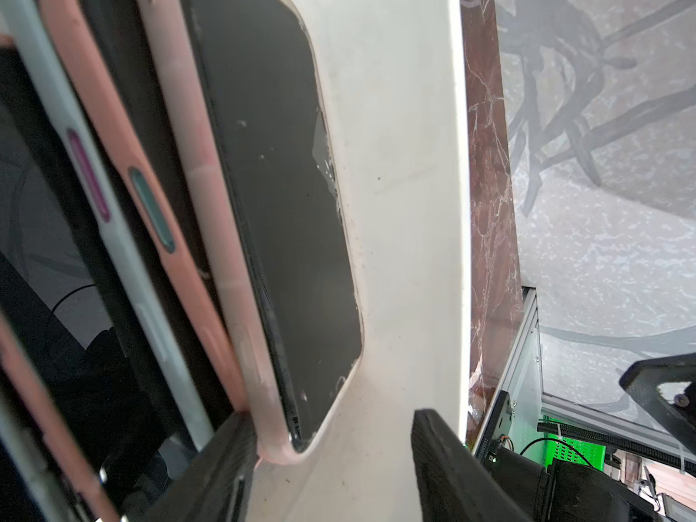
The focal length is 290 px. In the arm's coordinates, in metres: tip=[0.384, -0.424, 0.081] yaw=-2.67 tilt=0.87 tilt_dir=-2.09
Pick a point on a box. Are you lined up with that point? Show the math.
Box: pixel (405, 181)
Where the gripper would land, going straight down: (311, 411)
Error right in the image ≈ 0.052 m
Error up in the image ≈ 0.082 m
Image right, in the arm's axes = (cos(yaw), sin(yaw)) = (cos(-2.67), sin(-2.67)) = (-0.891, -0.454)
Image up, in the arm's axes = (-sin(yaw), cos(yaw)) = (0.454, -0.891)
Move = error right × image right + error up × image up = 0.052 × (-0.891, -0.454) + 0.082 × (0.454, -0.891) = (-0.009, -0.097) m
Goal = tip + move = (0.384, -0.424) + (-0.009, -0.097) = (0.375, -0.521) m
Distance to move = √((-0.009)² + (-0.097)²) = 0.097 m
Lined up (within 0.02 m)? 0.097 ≥ 0.02, so no
